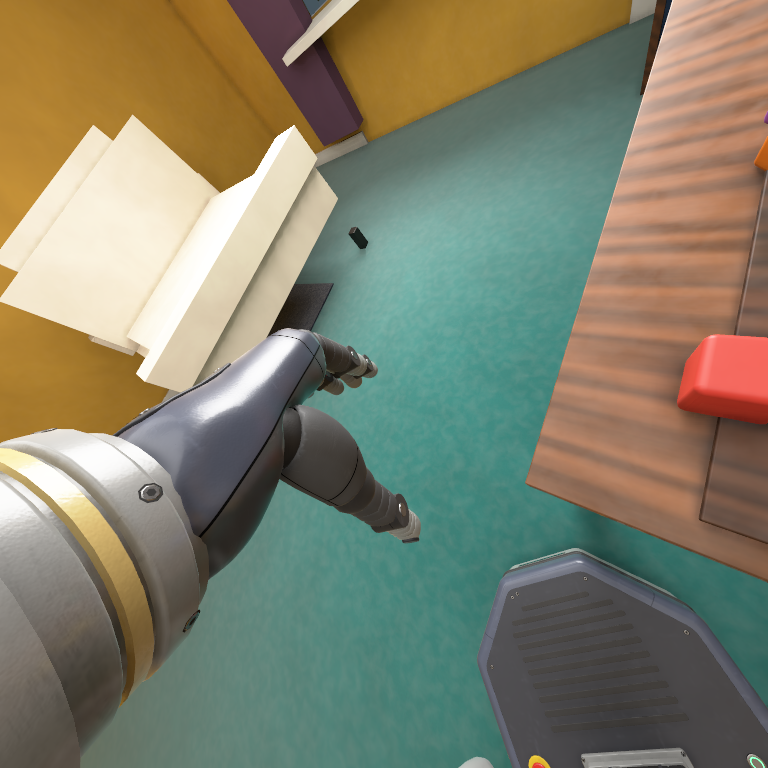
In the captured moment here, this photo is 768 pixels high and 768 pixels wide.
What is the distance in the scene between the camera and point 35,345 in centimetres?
212.5

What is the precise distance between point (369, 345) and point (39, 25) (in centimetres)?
317.9

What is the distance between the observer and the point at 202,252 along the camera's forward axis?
68.63 inches

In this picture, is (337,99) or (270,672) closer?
(270,672)

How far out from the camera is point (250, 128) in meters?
2.911

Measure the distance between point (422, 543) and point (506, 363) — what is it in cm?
82.8

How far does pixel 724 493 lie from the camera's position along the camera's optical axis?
0.260 meters

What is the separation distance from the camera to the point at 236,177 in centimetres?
290.7

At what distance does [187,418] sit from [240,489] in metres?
0.023

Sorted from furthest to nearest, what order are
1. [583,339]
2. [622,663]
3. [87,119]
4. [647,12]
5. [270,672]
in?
[87,119]
[647,12]
[270,672]
[622,663]
[583,339]

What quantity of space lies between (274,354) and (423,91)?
3.133 m

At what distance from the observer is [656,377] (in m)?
0.324

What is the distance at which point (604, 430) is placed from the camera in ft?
1.087

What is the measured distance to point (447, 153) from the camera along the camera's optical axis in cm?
196.3

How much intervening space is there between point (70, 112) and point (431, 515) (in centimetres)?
372.2

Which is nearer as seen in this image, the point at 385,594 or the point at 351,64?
the point at 385,594

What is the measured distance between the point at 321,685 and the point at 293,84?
4.040 m

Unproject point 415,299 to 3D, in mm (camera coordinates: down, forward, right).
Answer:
(-500, 1602, 186)

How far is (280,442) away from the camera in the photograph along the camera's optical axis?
0.085 metres

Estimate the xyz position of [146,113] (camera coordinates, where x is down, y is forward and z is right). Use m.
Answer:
(-2.312, 2.315, -2.030)

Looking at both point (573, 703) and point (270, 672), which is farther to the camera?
point (270, 672)

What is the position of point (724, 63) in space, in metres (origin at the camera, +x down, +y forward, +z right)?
(-0.493, 0.417, 0.524)

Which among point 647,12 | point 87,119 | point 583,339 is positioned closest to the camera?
point 583,339
